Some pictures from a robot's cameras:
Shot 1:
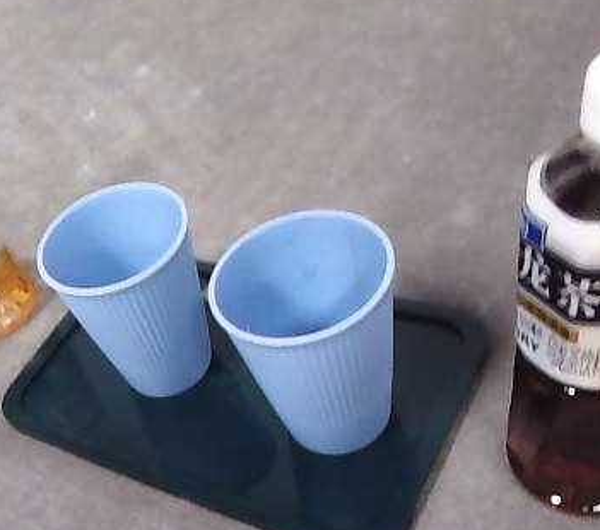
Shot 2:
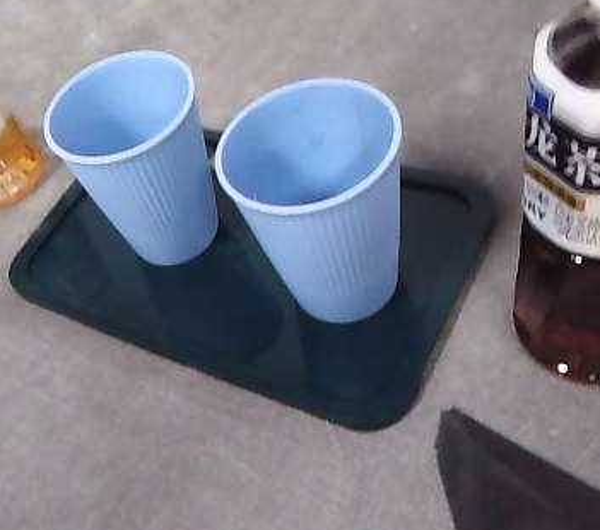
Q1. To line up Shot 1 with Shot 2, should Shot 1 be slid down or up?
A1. Up

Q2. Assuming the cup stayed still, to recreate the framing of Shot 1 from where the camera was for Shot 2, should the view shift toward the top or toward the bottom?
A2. Toward the top

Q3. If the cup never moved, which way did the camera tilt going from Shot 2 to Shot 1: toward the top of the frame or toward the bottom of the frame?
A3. Toward the top of the frame

